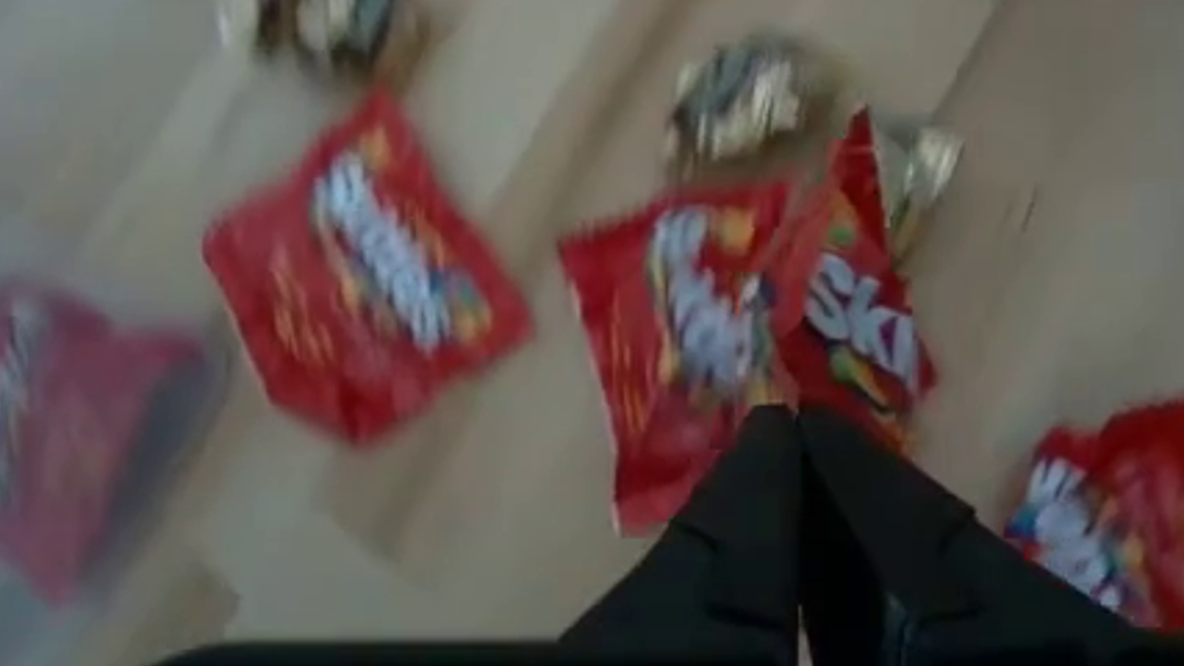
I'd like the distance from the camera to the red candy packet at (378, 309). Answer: 23.2cm
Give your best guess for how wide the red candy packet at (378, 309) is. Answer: 6.6cm
